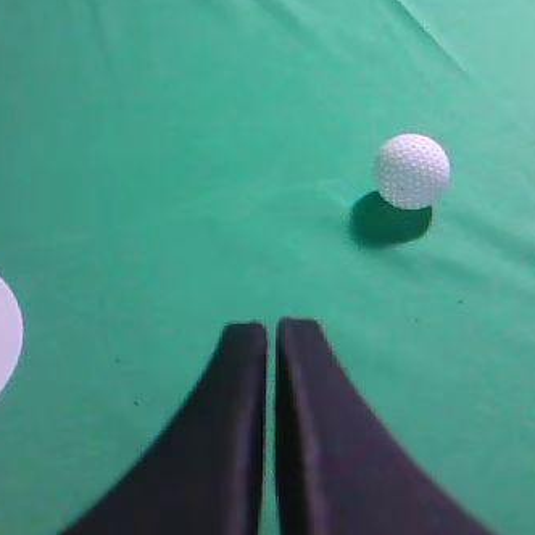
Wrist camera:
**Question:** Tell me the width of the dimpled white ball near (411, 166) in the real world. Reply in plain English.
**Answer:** A grasp on the dimpled white ball near (411, 166) requires a jaw opening of about 3.7 cm.

